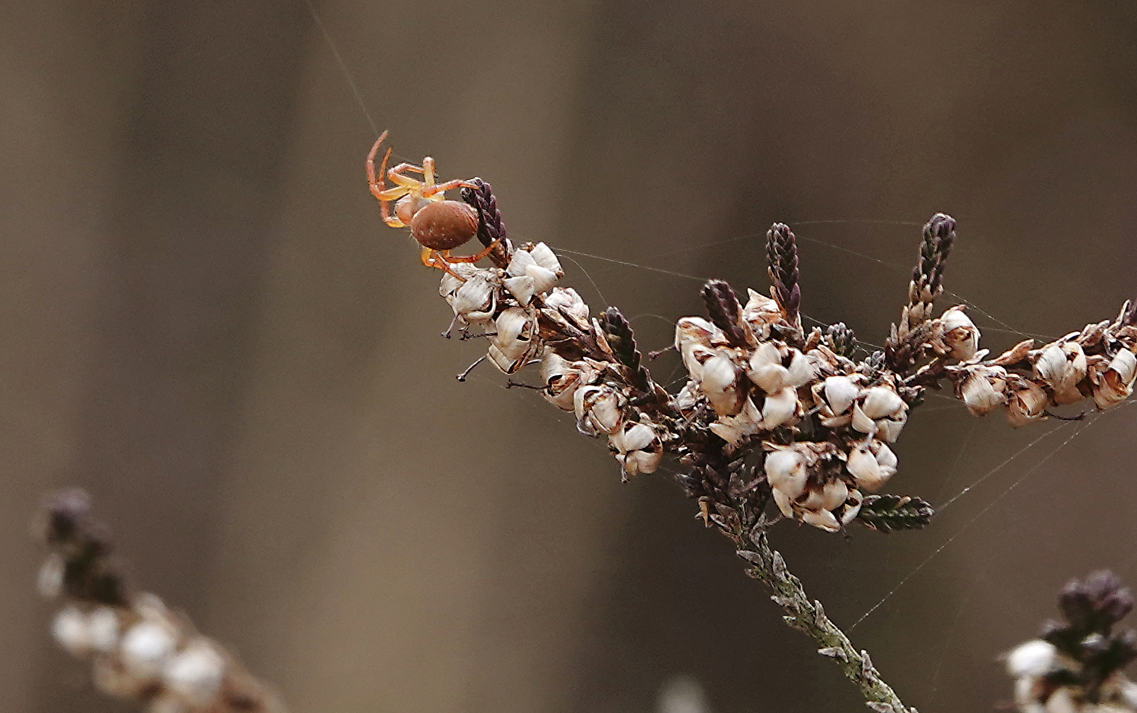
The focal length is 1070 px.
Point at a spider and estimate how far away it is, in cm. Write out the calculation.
Position in the image: (425, 210)
Endpoints: (371, 147), (474, 262)
Span in the image = √((474 - 371)² + (262 - 147)²) = 154 px
Actual span ≈ 1.1 cm
Distance = focal length · actual span / span in the image = 1070 · 1.1 / 154 = 7.6 cm
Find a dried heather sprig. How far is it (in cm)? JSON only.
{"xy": [921, 293], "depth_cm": 6.3}
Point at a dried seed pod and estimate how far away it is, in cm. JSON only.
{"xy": [196, 672], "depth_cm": 5.4}
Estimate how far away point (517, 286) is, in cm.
5.9
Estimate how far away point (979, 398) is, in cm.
5.9
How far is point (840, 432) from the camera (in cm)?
5.6
